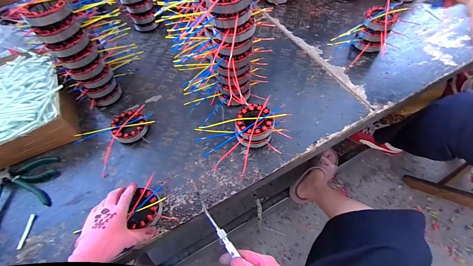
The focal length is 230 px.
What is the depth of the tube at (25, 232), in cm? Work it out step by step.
Opposite edges: (33, 213), (19, 249)
Actual span ≈ 8.2 cm
Span in the image = √((33 - 19)² + (249 - 213)²) = 39 px
Depth = focal length × actual span / span in the image = 230 × 8.2 / 39 = 48.4 cm
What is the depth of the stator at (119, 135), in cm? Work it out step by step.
Opposite edges: (144, 104), (102, 177)
Actual span ≈ 21.5 cm
Span in the image = √((144 - 102)² + (177 - 104)²) = 84 px
Depth = focal length × actual span / span in the image = 230 × 21.5 / 84 = 58.9 cm
